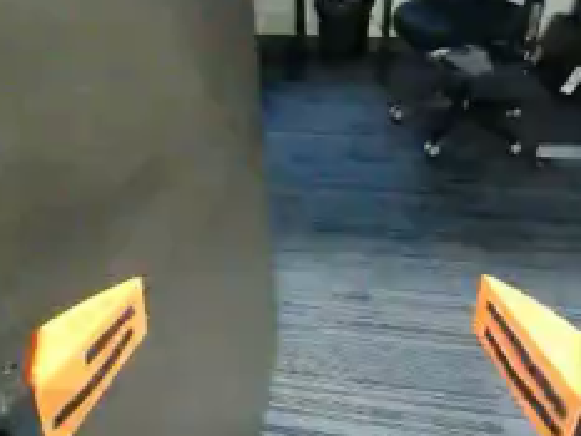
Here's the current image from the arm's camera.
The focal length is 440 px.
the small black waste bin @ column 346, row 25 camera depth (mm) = 2666
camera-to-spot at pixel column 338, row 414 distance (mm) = 1066
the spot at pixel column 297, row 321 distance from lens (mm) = 1268
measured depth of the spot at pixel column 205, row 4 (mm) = 482
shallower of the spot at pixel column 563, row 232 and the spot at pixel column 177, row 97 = spot at pixel column 177, row 97
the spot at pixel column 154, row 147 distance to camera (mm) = 398
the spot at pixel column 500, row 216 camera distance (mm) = 1581
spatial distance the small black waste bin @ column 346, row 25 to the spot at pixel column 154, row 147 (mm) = 2581
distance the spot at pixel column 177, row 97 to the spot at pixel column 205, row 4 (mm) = 130
